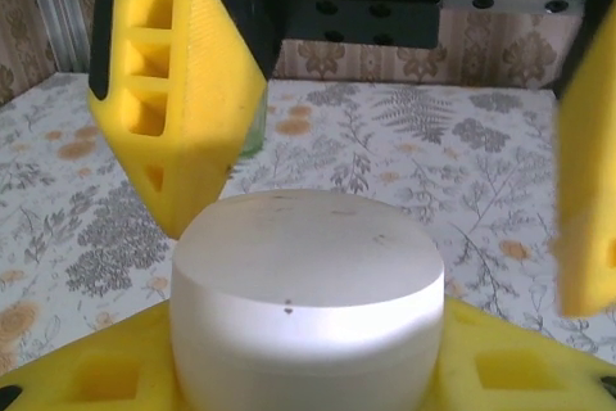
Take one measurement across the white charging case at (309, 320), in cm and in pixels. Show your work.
True span ≈ 3.5 cm
Endpoints: (171, 320), (442, 320)
Span in pixels = 442 - 171 = 271 px
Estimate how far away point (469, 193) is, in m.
0.443
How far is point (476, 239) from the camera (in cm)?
38.9
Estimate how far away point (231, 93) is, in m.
0.133
